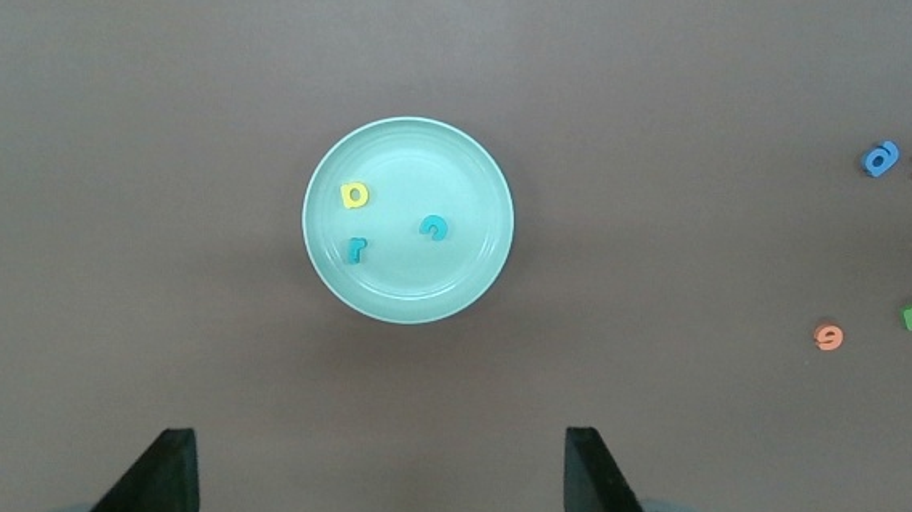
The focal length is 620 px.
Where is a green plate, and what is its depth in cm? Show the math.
Position in the image: (408, 207)
Opposite edges: (334, 146), (481, 293)
Size in the image = sqrt((481 - 334)^2 + (293 - 146)^2) = 208 px
Actual size: about 19.5 cm
Depth = focal length * actual size / size in the image = 620 * 19.5 / 208 = 58.1 cm
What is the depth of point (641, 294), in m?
0.620
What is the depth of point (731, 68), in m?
0.585
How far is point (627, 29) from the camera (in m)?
0.580
